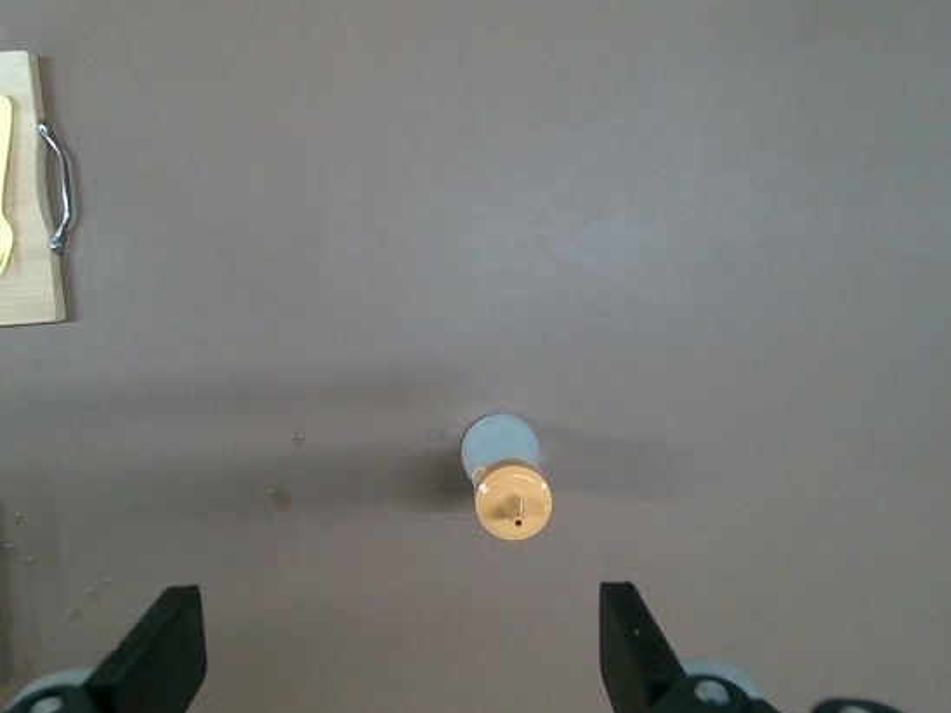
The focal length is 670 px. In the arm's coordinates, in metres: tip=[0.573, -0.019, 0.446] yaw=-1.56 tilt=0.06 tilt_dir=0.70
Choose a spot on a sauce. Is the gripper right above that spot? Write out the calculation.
Sauce: pixel (511, 484)
Spot straight below the gripper: (452, 380)
Error right in the picture: about 0.043 m
Error up in the picture: about -0.054 m
Picture right, in the arm's axes = (cos(yaw), sin(yaw)) = (cos(-1.56), sin(-1.56)) = (0.011, -1.000)
Picture up, in the arm's axes = (-sin(yaw), cos(yaw)) = (1.000, 0.011)
Move = error right * picture right + error up * picture up = 0.043 * (0.011, -1.000) + (-0.054) * (1.000, 0.011) = (-0.054, -0.044) m
Goal = tip + move = (0.573, -0.019) + (-0.054, -0.044) = (0.519, -0.063) m
Distance to move = sqrt((-0.054)^2 + (-0.044)^2) = 0.070 m
Lined up (within 0.02 m)? 0.070 >= 0.02, so no
